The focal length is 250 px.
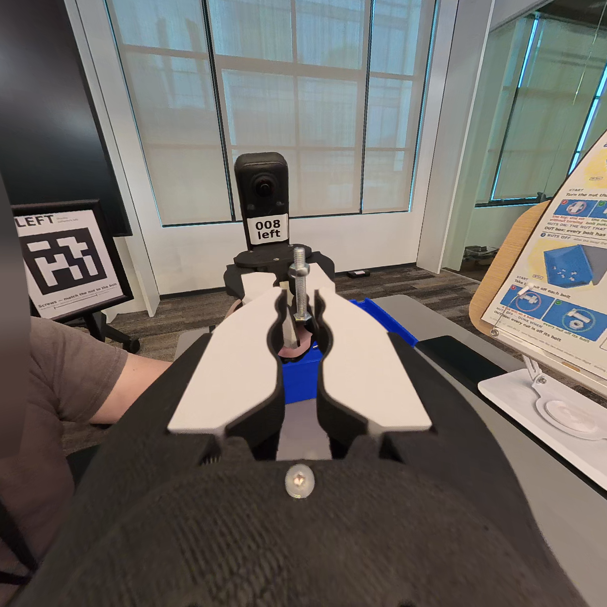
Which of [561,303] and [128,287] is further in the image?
[128,287]

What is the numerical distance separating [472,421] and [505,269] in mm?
500

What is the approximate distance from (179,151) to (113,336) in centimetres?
179.9

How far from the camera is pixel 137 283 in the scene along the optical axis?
2457 millimetres

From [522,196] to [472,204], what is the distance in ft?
5.064

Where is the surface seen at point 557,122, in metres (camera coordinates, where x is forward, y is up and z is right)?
(3.538, 2.514, 3.529)

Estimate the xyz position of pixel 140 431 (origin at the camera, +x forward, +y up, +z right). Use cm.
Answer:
(6.3, -3.2, -4.0)

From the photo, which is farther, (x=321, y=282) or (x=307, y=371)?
(x=307, y=371)

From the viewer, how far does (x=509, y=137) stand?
339.9cm

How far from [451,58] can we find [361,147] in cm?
124.2

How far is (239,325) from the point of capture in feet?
0.324

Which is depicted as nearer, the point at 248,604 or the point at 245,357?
the point at 248,604

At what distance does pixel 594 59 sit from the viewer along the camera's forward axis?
3299 millimetres

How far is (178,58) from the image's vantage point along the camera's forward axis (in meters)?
2.149

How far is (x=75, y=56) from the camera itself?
93.8 cm

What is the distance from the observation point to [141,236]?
97.11 inches

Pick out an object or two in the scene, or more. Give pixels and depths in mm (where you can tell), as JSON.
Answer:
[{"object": "instruction board", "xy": [558, 262], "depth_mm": 381}, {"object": "nut", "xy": [298, 271], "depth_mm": 134}, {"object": "blue bin", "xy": [381, 315]}]

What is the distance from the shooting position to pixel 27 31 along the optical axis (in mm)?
878
